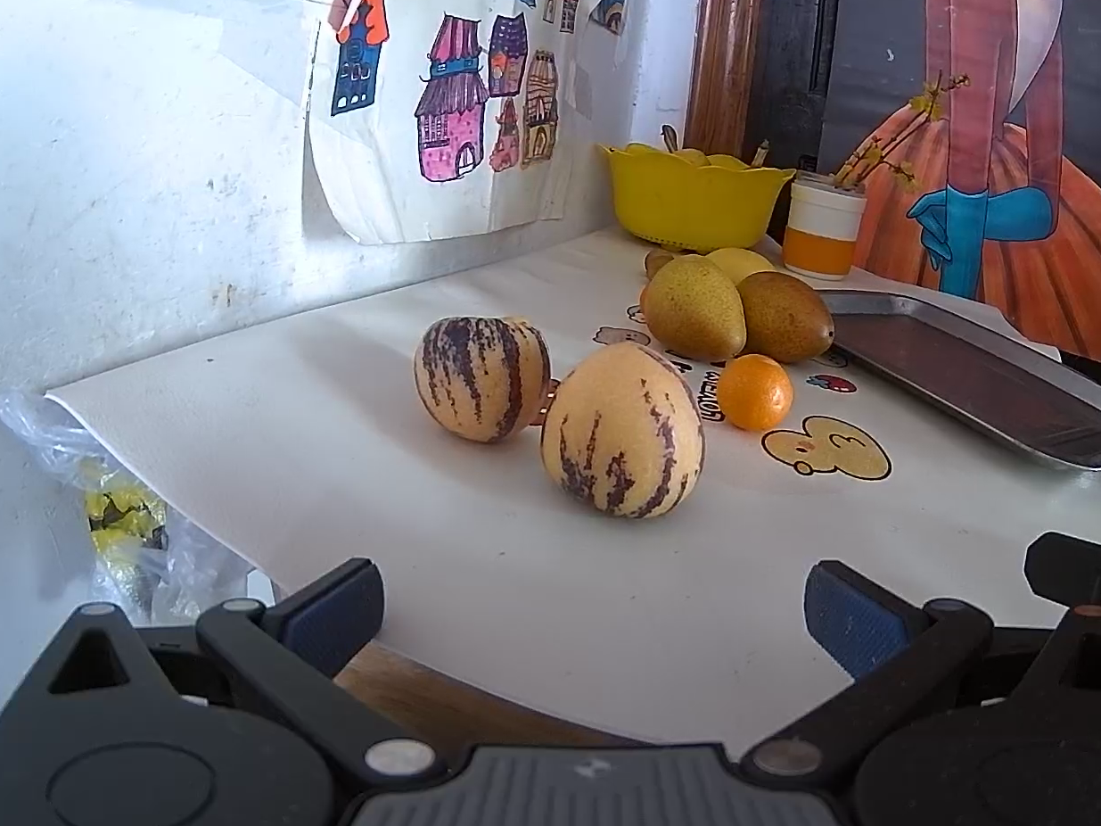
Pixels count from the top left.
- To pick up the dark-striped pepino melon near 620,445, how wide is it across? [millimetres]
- 50 mm wide.
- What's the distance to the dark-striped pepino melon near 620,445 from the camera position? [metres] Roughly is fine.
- Roughly 0.19 m.
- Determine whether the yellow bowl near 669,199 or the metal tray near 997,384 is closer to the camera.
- Pretty sure it's the metal tray.
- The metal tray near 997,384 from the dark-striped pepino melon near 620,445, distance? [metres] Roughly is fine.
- roughly 0.34 m
